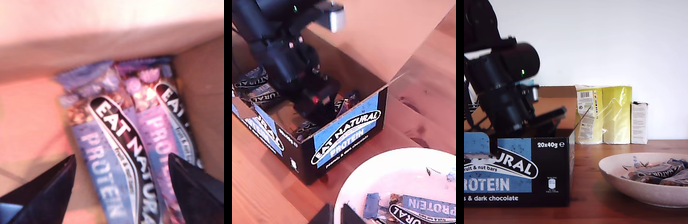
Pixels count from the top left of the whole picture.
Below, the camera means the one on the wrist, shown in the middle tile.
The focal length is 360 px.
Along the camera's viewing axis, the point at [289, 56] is 16.2 inches out.
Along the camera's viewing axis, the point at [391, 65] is 18.5 inches out.
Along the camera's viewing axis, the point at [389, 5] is 20.1 inches out.
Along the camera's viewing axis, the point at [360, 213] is 16.4 inches out.
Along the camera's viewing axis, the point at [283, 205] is 17.3 inches out.
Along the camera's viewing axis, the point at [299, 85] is 16.8 inches out.
